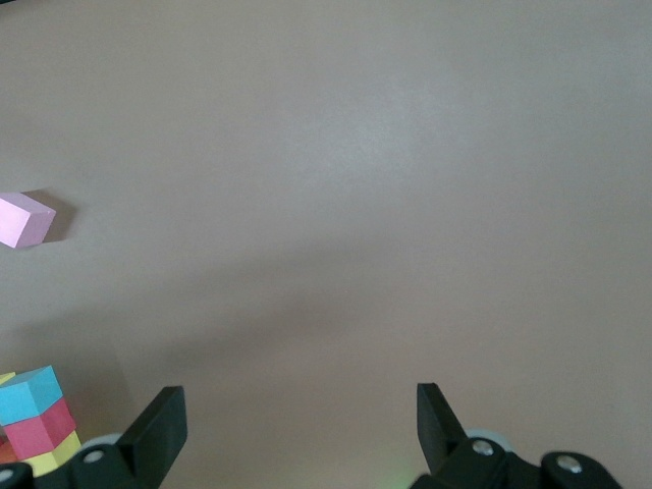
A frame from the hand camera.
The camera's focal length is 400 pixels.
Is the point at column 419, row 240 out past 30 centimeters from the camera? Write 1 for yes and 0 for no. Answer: 1
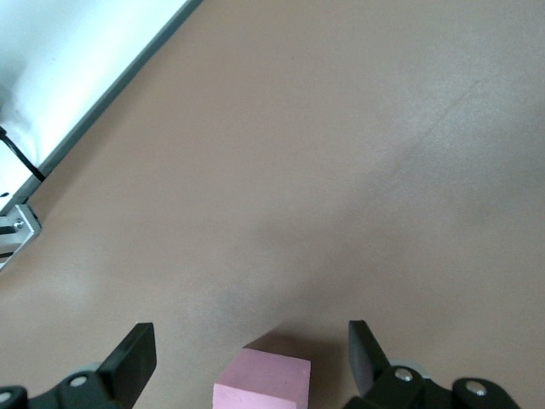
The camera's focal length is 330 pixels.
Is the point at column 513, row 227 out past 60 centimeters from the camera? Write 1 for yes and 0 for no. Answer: 0
